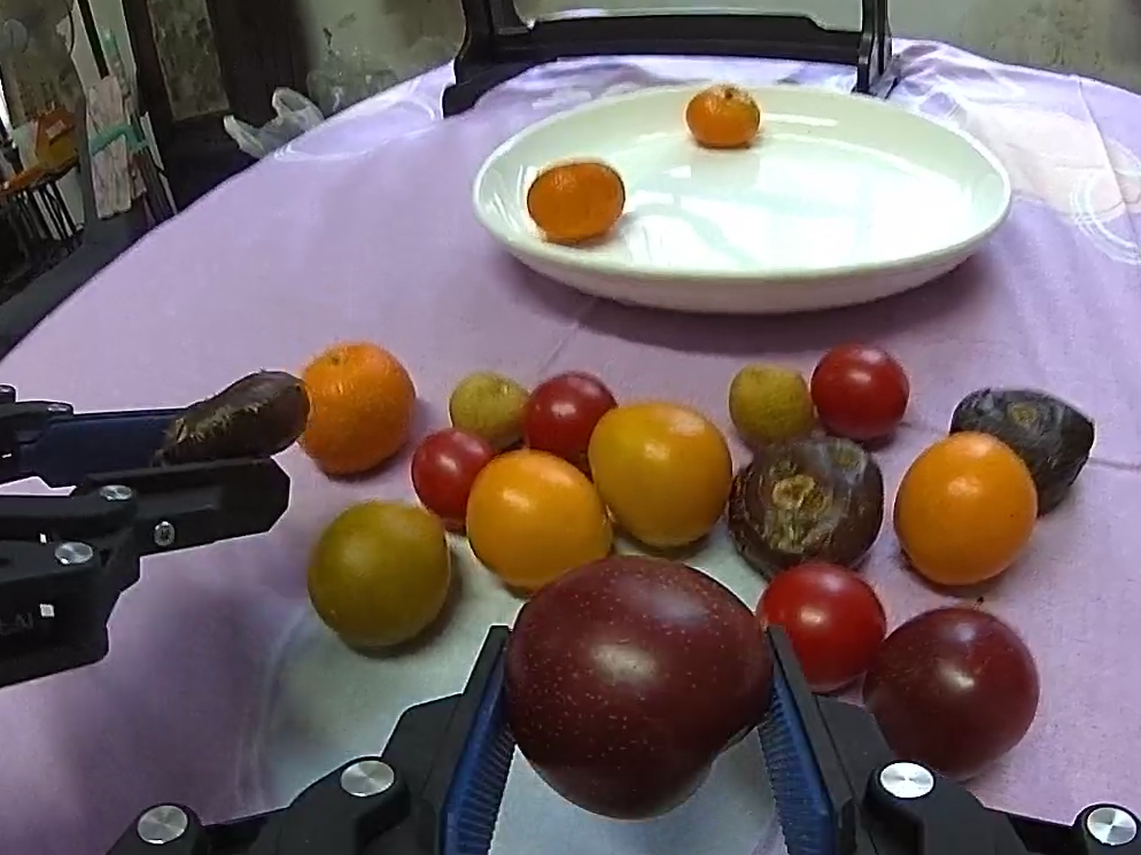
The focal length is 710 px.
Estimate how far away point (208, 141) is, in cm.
137.2
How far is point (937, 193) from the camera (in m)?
0.315
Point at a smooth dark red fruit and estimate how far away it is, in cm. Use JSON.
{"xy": [636, 661], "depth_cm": 9.2}
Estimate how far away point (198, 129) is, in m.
1.364
